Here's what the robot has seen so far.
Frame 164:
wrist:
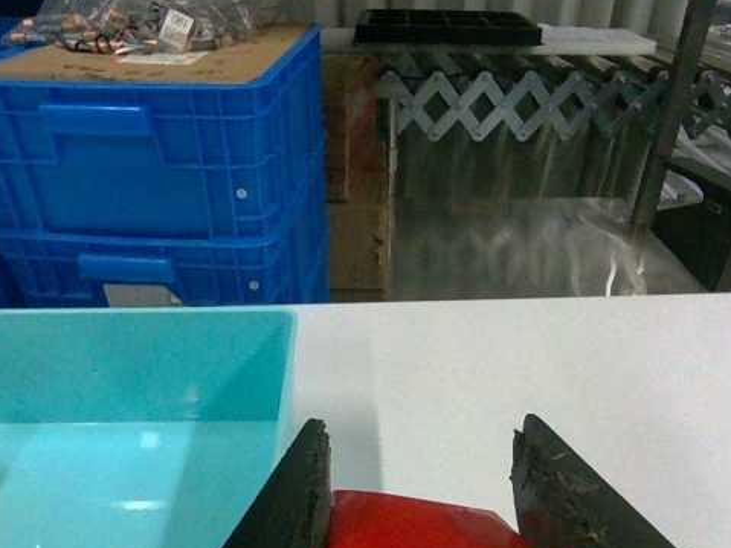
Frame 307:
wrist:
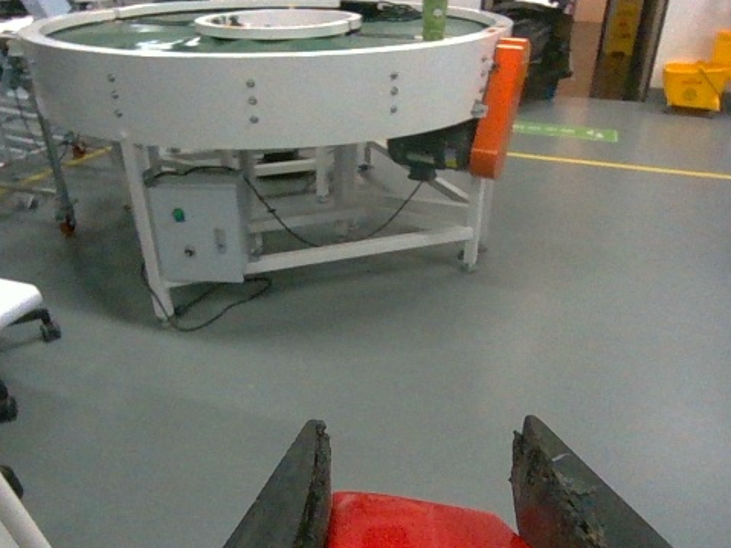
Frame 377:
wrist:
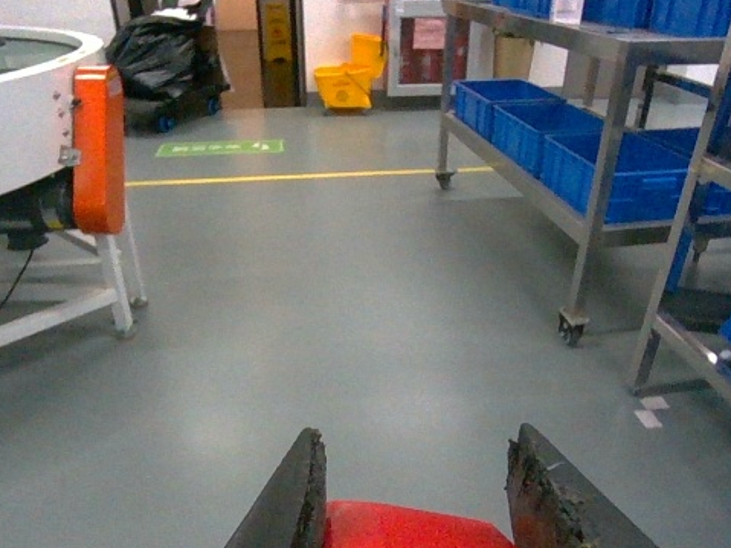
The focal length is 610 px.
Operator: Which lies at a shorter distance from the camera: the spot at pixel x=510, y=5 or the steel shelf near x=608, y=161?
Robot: the steel shelf near x=608, y=161
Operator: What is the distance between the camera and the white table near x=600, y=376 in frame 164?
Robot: 0.537 meters
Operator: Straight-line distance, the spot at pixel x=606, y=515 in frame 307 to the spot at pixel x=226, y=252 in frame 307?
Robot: 1.859 meters
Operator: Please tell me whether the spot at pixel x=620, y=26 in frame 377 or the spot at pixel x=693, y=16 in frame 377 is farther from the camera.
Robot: the spot at pixel x=620, y=26 in frame 377
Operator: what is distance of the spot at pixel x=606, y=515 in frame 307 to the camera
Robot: 0.073 meters
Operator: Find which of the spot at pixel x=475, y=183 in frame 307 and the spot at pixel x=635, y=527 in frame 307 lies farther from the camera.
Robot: the spot at pixel x=475, y=183 in frame 307
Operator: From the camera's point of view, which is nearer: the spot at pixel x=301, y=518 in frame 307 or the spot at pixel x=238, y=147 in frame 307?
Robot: the spot at pixel x=301, y=518 in frame 307
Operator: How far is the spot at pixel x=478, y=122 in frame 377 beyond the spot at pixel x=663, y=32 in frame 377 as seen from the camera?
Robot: 0.847 meters
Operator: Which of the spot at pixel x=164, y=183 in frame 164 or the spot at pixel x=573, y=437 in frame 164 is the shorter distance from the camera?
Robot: the spot at pixel x=573, y=437 in frame 164
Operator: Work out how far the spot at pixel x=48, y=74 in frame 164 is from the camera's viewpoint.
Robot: 0.647 meters
